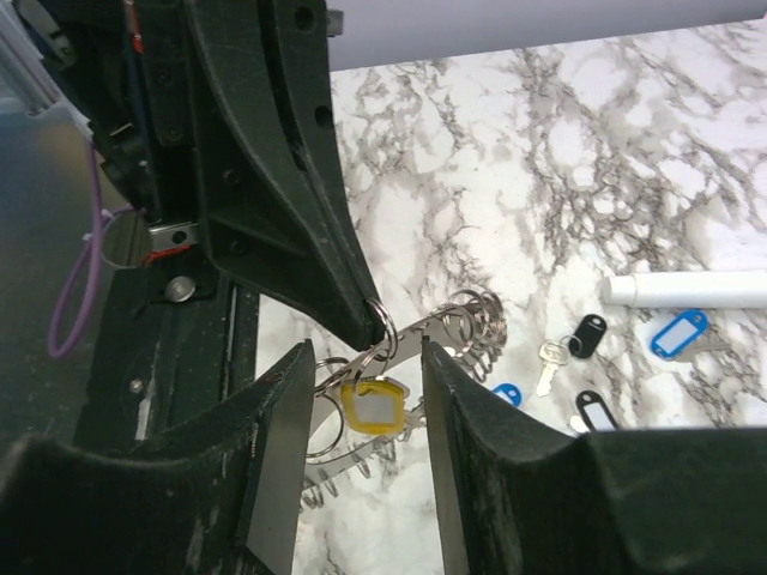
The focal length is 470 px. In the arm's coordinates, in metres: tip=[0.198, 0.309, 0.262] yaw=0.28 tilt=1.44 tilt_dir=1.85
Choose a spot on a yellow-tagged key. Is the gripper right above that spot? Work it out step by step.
Yellow-tagged key: at (374, 410)
Going straight down, the gripper lands at: (371, 370)
Gap right in the image ≈ 0.000 m
Gap up in the image ≈ -0.010 m
Image right, in the arm's axes = (cos(yaw), sin(yaw)) = (cos(0.28), sin(0.28)) = (0.961, 0.276)
Image up, in the arm's axes = (-sin(yaw), cos(yaw)) = (-0.276, 0.961)
Move = gap right * image right + gap up * image up = 0.000 * (0.961, 0.276) + (-0.010) * (-0.276, 0.961) = (0.003, -0.010) m
New position = tip + move = (0.198, 0.309) + (0.003, -0.010) = (0.201, 0.299) m
Distance to move = sqrt(0.003^2 + (-0.010)^2) = 0.010 m
Lined up (within 0.02 m)? 0.010 < 0.02, so yes
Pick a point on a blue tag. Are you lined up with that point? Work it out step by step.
Blue tag: at (690, 322)
Going straight down, the gripper lands at: (371, 370)
Gap right in the image ≈ 0.247 m
Gap up in the image ≈ 0.117 m
Image right, in the arm's axes = (cos(yaw), sin(yaw)) = (cos(0.28), sin(0.28)) = (0.961, 0.276)
Image up, in the arm's axes = (-sin(yaw), cos(yaw)) = (-0.276, 0.961)
Move = gap right * image right + gap up * image up = 0.247 * (0.961, 0.276) + 0.117 * (-0.276, 0.961) = (0.205, 0.181) m
New position = tip + move = (0.198, 0.309) + (0.205, 0.181) = (0.403, 0.490) m
Distance to move = sqrt(0.205^2 + 0.181^2) = 0.273 m
Lined up (within 0.02 m)? 0.273 >= 0.02, so no
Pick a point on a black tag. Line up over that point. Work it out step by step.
Black tag: at (590, 332)
Going straight down, the gripper lands at: (371, 370)
Gap right in the image ≈ 0.173 m
Gap up in the image ≈ 0.125 m
Image right, in the arm's axes = (cos(yaw), sin(yaw)) = (cos(0.28), sin(0.28)) = (0.961, 0.276)
Image up, in the arm's axes = (-sin(yaw), cos(yaw)) = (-0.276, 0.961)
Move = gap right * image right + gap up * image up = 0.173 * (0.961, 0.276) + 0.125 * (-0.276, 0.961) = (0.132, 0.168) m
New position = tip + move = (0.198, 0.309) + (0.132, 0.168) = (0.330, 0.477) m
Distance to move = sqrt(0.132^2 + 0.168^2) = 0.214 m
Lined up before the move (within 0.02 m)? 0.214 >= 0.02, so no
